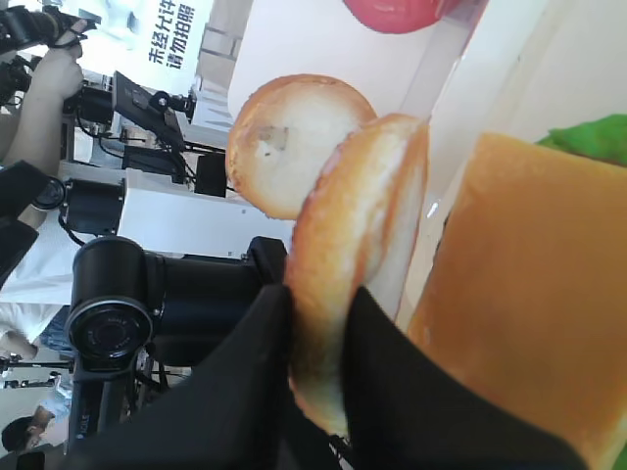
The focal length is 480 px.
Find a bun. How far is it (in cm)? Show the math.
Location: (292, 122)
Edge pixels: (243, 195), (334, 79)
Size in the image = sqrt((334 - 243)^2 + (195 - 79)^2) = 147 px
True size ≈ 8.7 cm
Distance = focal length * true size / size in the image = 480 * 8.7 / 147 = 28.4 cm
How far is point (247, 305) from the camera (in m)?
0.439
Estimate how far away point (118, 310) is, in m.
0.368
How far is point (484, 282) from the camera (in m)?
0.158
